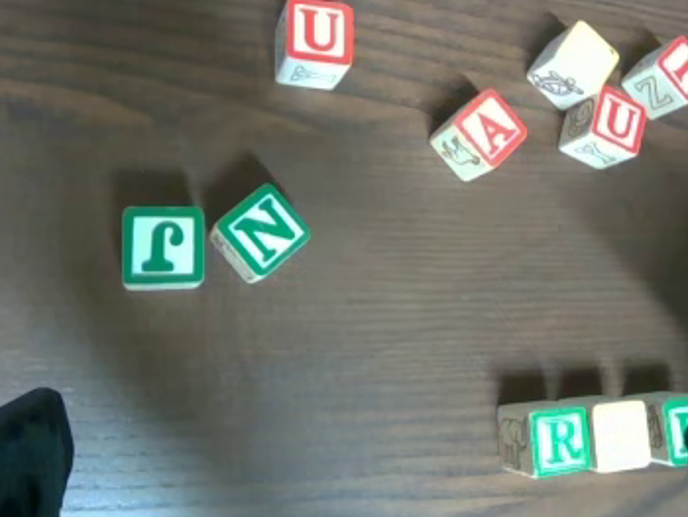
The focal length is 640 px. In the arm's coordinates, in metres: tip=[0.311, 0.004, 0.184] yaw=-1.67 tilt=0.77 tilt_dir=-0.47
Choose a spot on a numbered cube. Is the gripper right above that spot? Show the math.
Numbered cube: pixel (162, 230)
Where the gripper would land: (223, 384)
Gap right in the picture ≈ -0.030 m
Gap up in the picture ≈ 0.058 m
Picture right, in the arm's axes = (cos(yaw), sin(yaw)) = (cos(-1.67), sin(-1.67)) = (-0.099, -0.995)
Picture up, in the arm's axes = (-sin(yaw), cos(yaw)) = (0.995, -0.099)
Move = gap right * picture right + gap up * picture up = -0.030 * (-0.099, -0.995) + 0.058 * (0.995, -0.099) = (0.061, 0.024) m
Target = tip + move = (0.311, 0.004) + (0.061, 0.024) = (0.372, 0.028) m
Length of the move = sqrt(0.061^2 + 0.024^2) = 0.066 m
Lined up (within 0.02 m)? 0.066 >= 0.02, so no
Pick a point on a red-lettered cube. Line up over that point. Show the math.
Red-lettered cube: pixel (315, 36)
Where the gripper would land: (223, 384)
Gap right in the picture ≈ 0.026 m
Gap up in the picture ≈ 0.150 m
Picture right, in the arm's axes = (cos(yaw), sin(yaw)) = (cos(-1.67), sin(-1.67)) = (-0.099, -0.995)
Picture up, in the arm's axes = (-sin(yaw), cos(yaw)) = (0.995, -0.099)
Move = gap right * picture right + gap up * picture up = 0.026 * (-0.099, -0.995) + 0.150 * (0.995, -0.099) = (0.147, -0.041) m
Target = tip + move = (0.311, 0.004) + (0.147, -0.041) = (0.458, -0.037) m
Length of the move = sqrt(0.147^2 + (-0.041)^2) = 0.153 m
Lined up before moving (within 0.02 m)? 0.153 >= 0.02, so no
